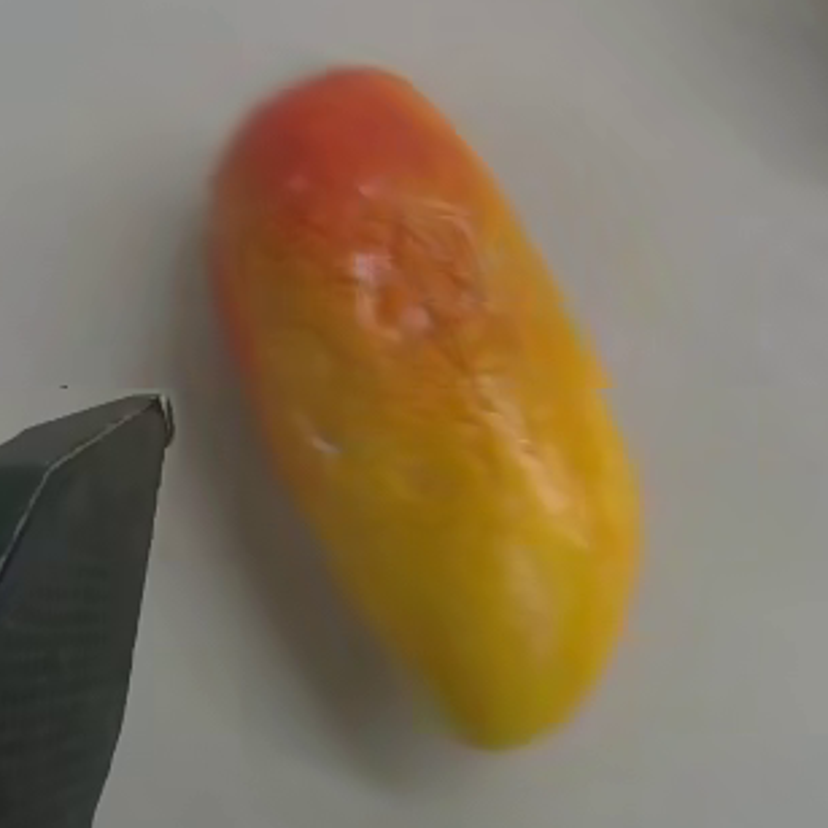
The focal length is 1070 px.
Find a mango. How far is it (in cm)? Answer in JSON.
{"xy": [422, 373], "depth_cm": 16.3}
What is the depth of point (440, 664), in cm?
16.1
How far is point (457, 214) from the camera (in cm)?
17.3
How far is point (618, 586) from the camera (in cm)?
16.6
